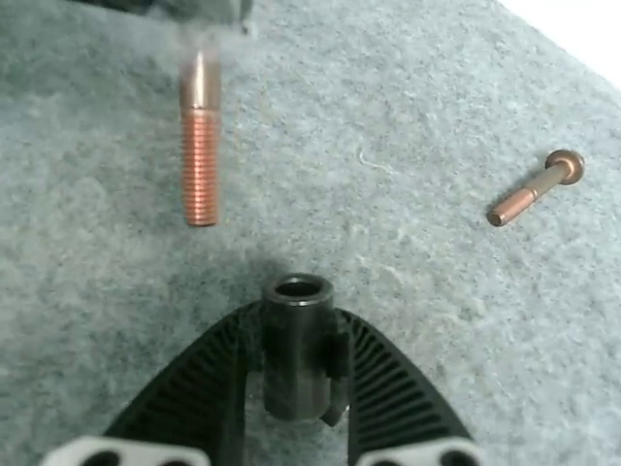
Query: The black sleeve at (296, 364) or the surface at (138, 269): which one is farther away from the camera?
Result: The surface at (138, 269)
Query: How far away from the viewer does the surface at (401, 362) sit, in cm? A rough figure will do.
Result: 10 cm
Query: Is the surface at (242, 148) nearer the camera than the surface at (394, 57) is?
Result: Yes
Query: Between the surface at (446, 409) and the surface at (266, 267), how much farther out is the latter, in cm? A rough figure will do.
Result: 8 cm
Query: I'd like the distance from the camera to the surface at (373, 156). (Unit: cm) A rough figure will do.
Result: 22 cm
